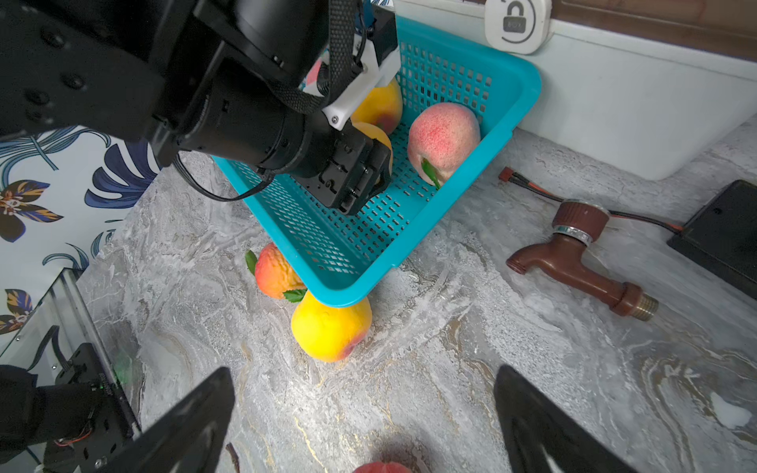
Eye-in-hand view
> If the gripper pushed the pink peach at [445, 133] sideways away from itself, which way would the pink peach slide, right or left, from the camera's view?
right
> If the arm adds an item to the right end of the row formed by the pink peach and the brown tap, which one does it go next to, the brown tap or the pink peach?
the brown tap
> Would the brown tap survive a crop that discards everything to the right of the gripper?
no
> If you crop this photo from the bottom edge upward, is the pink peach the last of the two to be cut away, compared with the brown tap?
yes
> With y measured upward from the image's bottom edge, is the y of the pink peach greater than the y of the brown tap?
yes
